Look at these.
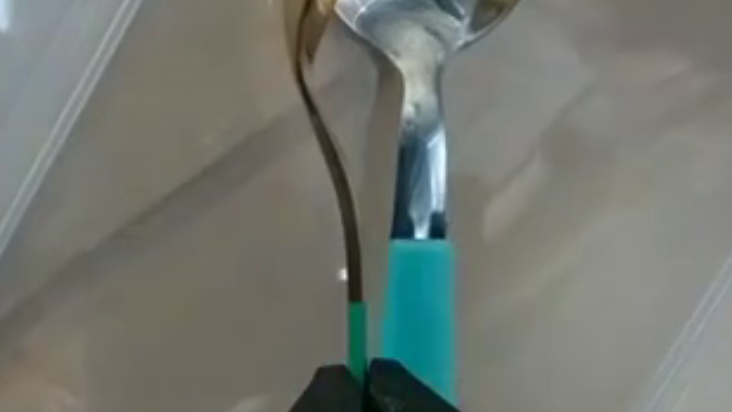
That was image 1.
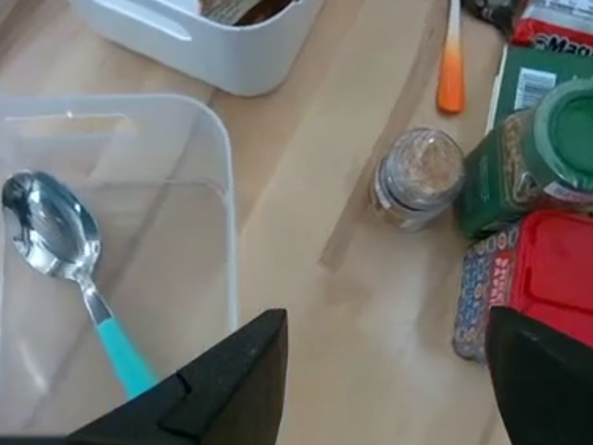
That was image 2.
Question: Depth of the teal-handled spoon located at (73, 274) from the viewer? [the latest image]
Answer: approx. 262 mm

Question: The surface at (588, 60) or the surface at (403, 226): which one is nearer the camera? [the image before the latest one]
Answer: the surface at (403, 226)

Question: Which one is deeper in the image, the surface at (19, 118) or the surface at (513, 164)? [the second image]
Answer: the surface at (19, 118)

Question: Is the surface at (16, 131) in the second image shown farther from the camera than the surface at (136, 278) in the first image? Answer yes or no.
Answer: yes

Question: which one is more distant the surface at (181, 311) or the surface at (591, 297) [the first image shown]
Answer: the surface at (591, 297)

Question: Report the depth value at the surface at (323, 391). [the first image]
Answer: approx. 93 mm

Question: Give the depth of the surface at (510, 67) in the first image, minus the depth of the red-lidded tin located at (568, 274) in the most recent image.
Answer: -55 mm

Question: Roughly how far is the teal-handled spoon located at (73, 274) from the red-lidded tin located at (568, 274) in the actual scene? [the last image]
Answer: approx. 229 mm

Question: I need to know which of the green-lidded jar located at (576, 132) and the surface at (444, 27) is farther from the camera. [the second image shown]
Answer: the surface at (444, 27)

